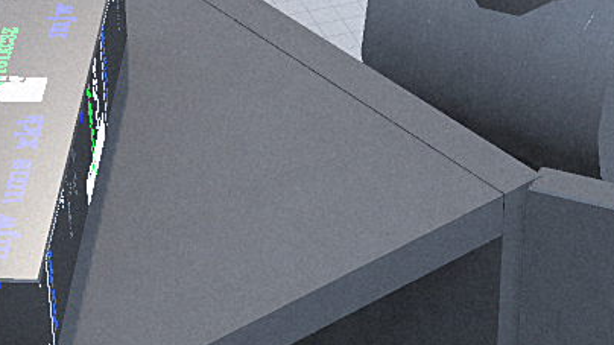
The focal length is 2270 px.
Quick one: the box at [9, 169] or the spot at [332, 78], which is farther out from the camera? The spot at [332, 78].
From where this photo was taken, how far away is the spot at [216, 237]? 72.7 cm.
Find the depth of the spot at [204, 240]. 72.6 cm.
Find the distance between the spot at [123, 224] and the camera. 73.4 cm.
Say the depth of the spot at [534, 151]. 94.7 cm.
From where this photo was taken, how far away is the spot at [523, 67]? 92.6 cm.
I'd like the distance from the camera to the spot at [193, 184]. 75.2 cm.
Distance from the spot at [523, 67] to the box at [9, 169]? 29.7 cm.
